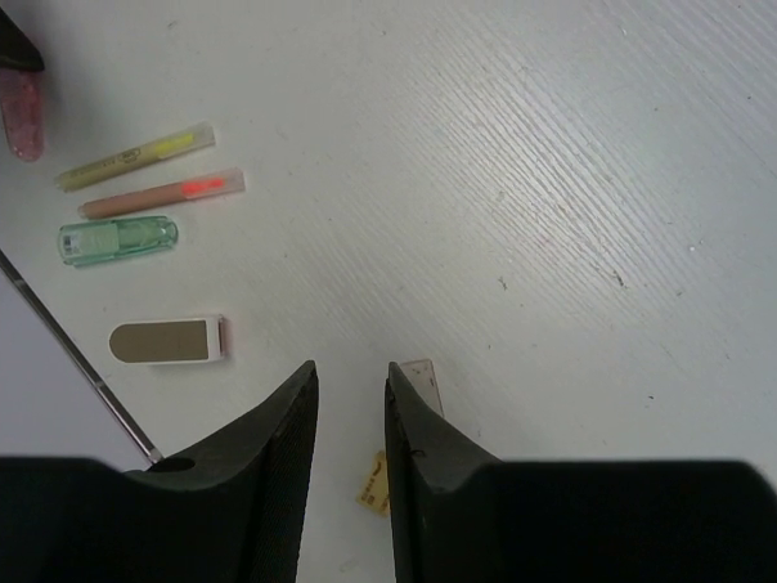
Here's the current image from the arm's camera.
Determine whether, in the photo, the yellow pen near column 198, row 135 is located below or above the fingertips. The yellow pen near column 198, row 135 appears above the fingertips in the photo.
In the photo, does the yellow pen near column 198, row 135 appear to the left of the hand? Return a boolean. True
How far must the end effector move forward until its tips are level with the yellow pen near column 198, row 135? Estimated 0.203m.
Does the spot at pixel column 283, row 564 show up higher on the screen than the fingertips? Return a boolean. False.
